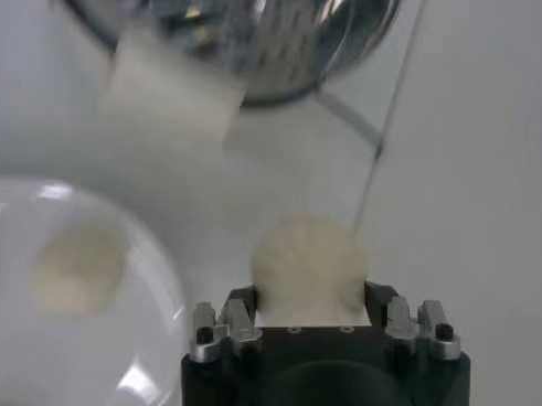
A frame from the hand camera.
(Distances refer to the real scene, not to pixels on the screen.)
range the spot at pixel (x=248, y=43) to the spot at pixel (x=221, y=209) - 210 millimetres
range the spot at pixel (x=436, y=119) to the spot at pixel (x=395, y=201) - 174 millimetres
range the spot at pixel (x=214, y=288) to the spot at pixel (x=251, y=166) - 162 millimetres
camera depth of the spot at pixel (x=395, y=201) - 572 millimetres
